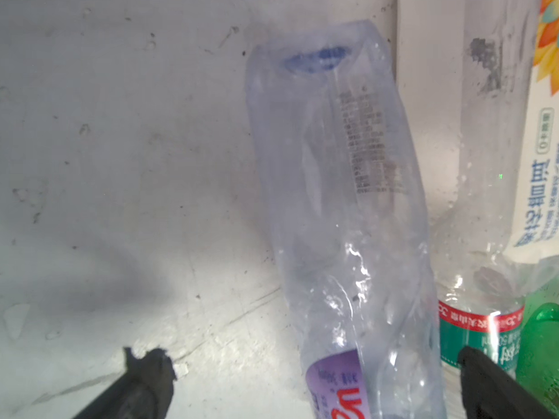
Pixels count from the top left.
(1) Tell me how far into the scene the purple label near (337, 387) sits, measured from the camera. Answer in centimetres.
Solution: 10.1 cm
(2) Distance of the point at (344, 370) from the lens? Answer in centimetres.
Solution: 9.9 cm
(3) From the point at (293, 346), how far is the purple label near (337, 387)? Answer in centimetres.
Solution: 4.5 cm
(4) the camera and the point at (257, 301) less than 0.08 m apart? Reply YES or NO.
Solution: NO
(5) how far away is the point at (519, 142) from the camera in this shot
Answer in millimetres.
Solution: 84 mm
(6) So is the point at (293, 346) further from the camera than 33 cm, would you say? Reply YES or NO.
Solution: NO
